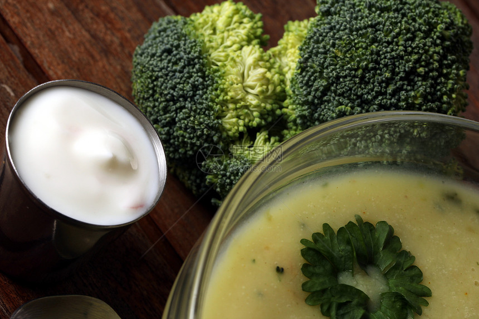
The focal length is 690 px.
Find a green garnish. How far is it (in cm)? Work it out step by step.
Location: (362, 256)
Edge pixels: (302, 253), (430, 295)
Span in pixels = sqrt((430 - 302)^2 + (295 - 253)^2) = 135 px
Actual span: about 4.1 cm
Distance = focal length * actual span / span in pixels = 690 * 4.1 / 135 = 21.0 cm
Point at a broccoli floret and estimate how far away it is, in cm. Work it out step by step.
Location: (239, 161)
Edge pixels: (208, 184), (274, 135)
Span in pixels = sqrt((274 - 208)^2 + (184 - 135)^2) = 82 px
Actual span: about 3.1 cm
Distance = focal length * actual span / span in pixels = 690 * 3.1 / 82 = 26.1 cm
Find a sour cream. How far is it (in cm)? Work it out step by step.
Location: (84, 155)
Edge pixels: (18, 108), (152, 204)
Span in pixels = sqrt((152 - 18)^2 + (204 - 108)^2) = 165 px
Actual span: about 5.2 cm
Distance = focal length * actual span / span in pixels = 690 * 5.2 / 165 = 21.7 cm
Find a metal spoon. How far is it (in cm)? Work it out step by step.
Location: (66, 308)
Edge pixels: (10, 317), (112, 309)
Span in pixels = sqrt((112 - 10)^2 + (317 - 309)^2) = 102 px
Actual span: about 3.6 cm
Distance = focal length * actual span / span in pixels = 690 * 3.6 / 102 = 24.4 cm
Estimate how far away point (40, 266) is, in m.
0.228
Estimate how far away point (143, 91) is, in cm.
25.6
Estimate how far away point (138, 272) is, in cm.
25.7
